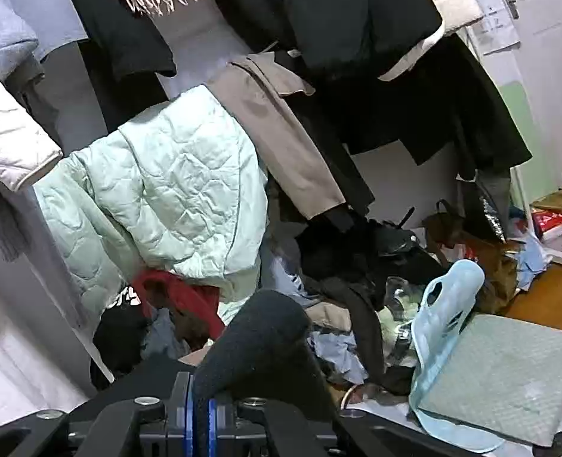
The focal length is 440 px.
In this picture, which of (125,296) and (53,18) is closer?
(53,18)

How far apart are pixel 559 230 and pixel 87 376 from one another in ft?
5.313

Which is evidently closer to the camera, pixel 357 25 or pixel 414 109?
pixel 357 25

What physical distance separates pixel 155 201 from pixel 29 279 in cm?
38.8

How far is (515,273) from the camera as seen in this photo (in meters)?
1.241

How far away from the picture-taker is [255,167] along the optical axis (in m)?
0.957

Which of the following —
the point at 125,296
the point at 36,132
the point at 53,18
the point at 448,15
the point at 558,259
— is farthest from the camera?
the point at 558,259

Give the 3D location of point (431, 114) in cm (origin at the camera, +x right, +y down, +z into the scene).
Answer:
(39.9, -30.1, 110.0)

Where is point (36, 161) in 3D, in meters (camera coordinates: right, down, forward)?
(-0.278, -0.085, 0.459)

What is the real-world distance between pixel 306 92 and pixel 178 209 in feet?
1.199

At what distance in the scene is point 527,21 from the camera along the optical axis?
5.081 ft

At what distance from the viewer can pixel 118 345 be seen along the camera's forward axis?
3.169 ft

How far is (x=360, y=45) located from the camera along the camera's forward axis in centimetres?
72.0

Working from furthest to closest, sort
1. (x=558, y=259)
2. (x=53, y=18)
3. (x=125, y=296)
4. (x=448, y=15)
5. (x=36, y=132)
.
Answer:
(x=558, y=259)
(x=125, y=296)
(x=448, y=15)
(x=53, y=18)
(x=36, y=132)

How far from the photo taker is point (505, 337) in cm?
99.9

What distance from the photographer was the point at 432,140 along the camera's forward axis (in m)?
1.132

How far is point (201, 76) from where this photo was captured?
94.6cm

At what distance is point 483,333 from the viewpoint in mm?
1042

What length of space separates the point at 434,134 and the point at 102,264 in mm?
896

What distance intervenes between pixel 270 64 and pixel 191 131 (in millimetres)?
217

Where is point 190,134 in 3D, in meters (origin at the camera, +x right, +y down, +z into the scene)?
(-0.179, -0.195, 0.887)

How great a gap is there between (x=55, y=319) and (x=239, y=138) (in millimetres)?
636

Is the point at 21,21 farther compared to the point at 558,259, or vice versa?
the point at 558,259
